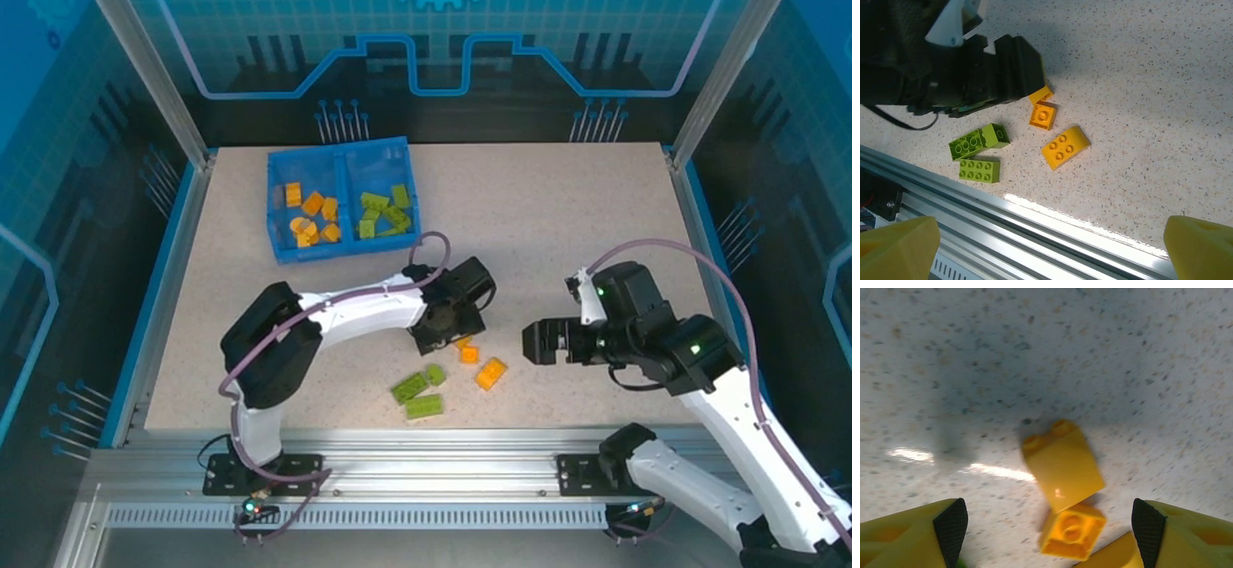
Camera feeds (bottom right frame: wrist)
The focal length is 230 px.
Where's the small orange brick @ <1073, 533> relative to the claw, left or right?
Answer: right
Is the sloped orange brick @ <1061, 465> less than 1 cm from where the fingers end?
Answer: no
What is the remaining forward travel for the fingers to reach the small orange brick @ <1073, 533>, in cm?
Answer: 2.5 cm
